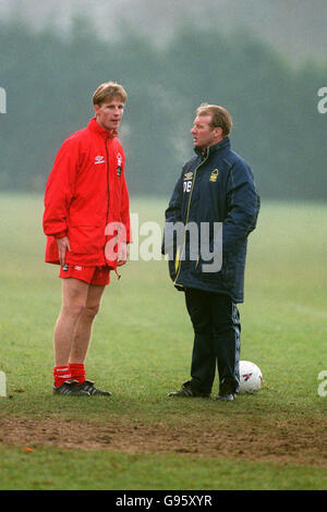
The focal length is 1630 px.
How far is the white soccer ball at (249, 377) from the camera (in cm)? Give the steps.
Edges: (250, 361), (250, 393)
Real span: about 23.3 cm
Span in the image = 393 - 361 = 32 px
Depth = focal length * real span / span in the image = 1630 * 23.3 / 32 = 1186.8 cm
